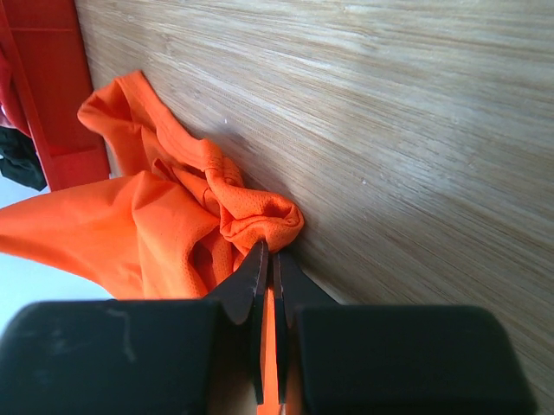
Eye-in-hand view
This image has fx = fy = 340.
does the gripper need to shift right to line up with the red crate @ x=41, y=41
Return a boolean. False
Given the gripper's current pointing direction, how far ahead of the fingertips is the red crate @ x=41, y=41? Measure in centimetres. About 28 cm
